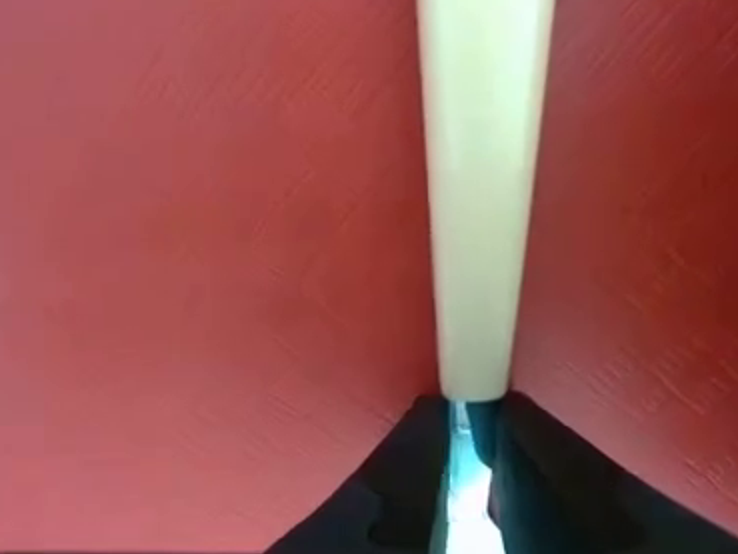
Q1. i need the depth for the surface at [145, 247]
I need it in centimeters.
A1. Its depth is about 9.3 cm.

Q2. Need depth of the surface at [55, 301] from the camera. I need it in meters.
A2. It's roughly 0.094 m from the lens.

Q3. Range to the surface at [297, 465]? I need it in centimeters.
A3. It's 10.7 cm away.

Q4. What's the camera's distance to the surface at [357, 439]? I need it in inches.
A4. The camera is 4.2 in from the surface at [357, 439].

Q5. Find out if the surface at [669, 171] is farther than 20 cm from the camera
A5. no

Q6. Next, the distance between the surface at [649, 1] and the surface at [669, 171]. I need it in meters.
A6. roughly 0.024 m

